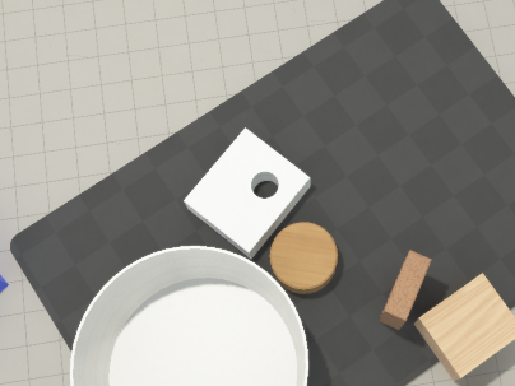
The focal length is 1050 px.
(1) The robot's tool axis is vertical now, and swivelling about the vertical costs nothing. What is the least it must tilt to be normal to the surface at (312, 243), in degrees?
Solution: 0
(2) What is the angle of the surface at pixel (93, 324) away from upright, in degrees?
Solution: 3
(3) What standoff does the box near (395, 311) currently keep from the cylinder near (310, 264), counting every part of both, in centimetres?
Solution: 4.1
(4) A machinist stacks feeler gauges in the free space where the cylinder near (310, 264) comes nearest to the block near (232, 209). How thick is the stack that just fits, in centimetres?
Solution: 0.7
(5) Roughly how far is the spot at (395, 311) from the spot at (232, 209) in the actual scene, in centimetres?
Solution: 13.3
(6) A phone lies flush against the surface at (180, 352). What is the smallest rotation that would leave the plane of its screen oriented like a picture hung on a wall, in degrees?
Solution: 90
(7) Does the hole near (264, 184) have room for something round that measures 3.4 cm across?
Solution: No.
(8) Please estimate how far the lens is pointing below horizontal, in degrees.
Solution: 77
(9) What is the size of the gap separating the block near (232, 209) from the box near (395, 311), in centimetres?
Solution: 8.5
